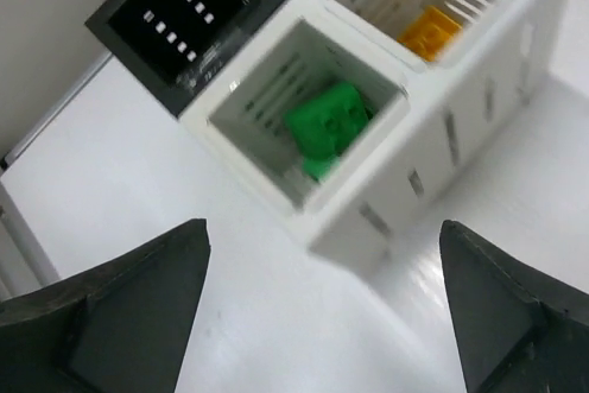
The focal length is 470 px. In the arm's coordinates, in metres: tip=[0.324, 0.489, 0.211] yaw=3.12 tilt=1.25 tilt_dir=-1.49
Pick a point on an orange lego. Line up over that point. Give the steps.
Orange lego: pixel (428, 29)
Where the gripper would land: (411, 293)
Offset right in the image ≈ 0.027 m
Offset up in the image ≈ 0.170 m
Image right, in the arm's axes = (cos(yaw), sin(yaw)) = (cos(3.12), sin(3.12)) = (-1.000, 0.022)
Image up, in the arm's axes = (-sin(yaw), cos(yaw)) = (-0.022, -1.000)
Move = offset right · image right + offset up · image up = 0.027 · (-1.000, 0.022) + 0.170 · (-0.022, -1.000) = (-0.031, -0.169) m
New position = tip + move = (0.324, 0.489) + (-0.031, -0.169) = (0.293, 0.320) m
Length of the move = √((-0.031)² + (-0.169)²) = 0.172 m
Lined up before the move (within 0.02 m)? 0.172 ≥ 0.02, so no
